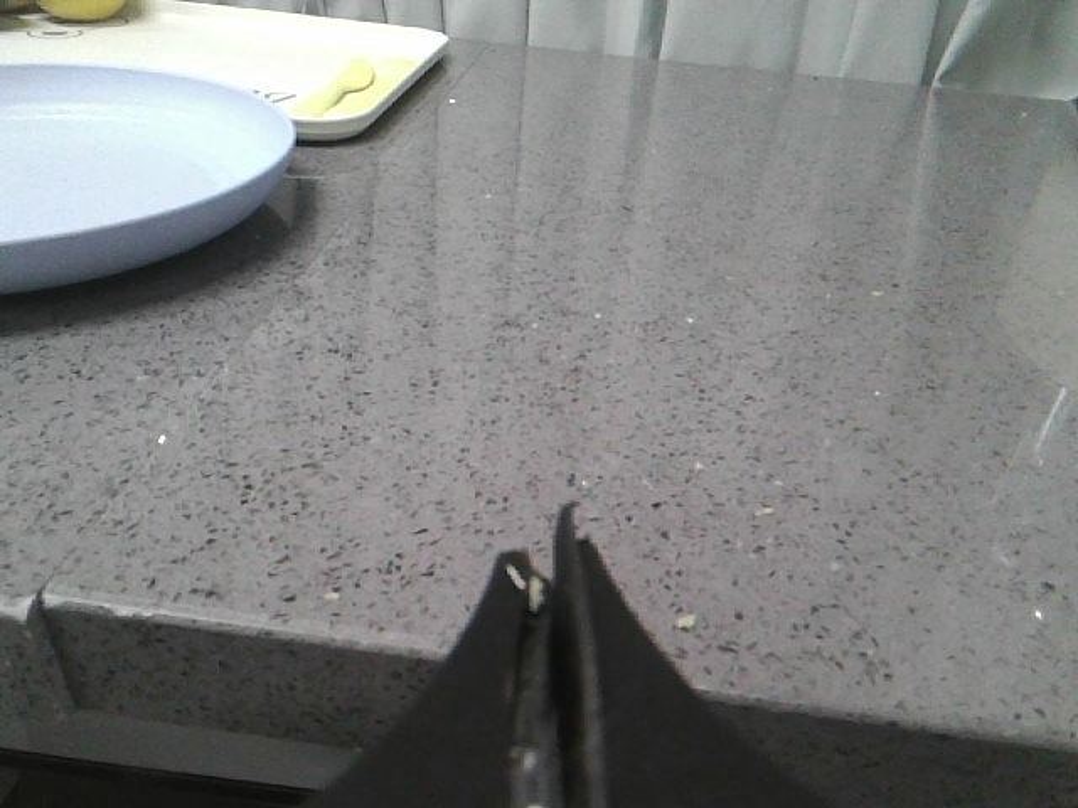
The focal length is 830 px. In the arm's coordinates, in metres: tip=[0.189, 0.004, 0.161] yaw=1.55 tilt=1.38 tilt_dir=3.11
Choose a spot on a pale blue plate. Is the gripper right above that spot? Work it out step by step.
Pale blue plate: pixel (103, 187)
Going straight down, the gripper lands: below the image
Offset right in the image ≈ -0.189 m
Offset up in the image ≈ 0.270 m
Image right, in the arm's axes = (cos(yaw), sin(yaw)) = (cos(1.55), sin(1.55)) = (0.021, 1.000)
Image up, in the arm's axes = (-sin(yaw), cos(yaw)) = (-1.000, 0.021)
Move = offset right × image right + offset up × image up = -0.189 × (0.021, 1.000) + 0.270 × (-1.000, 0.021) = (-0.274, -0.183) m
Target = tip + move = (0.189, 0.004) + (-0.274, -0.183) = (-0.085, -0.179) m
Length of the move = √((-0.274)² + (-0.183)²) = 0.329 m
Lined up (within 0.02 m)? 0.329 ≥ 0.02, so no
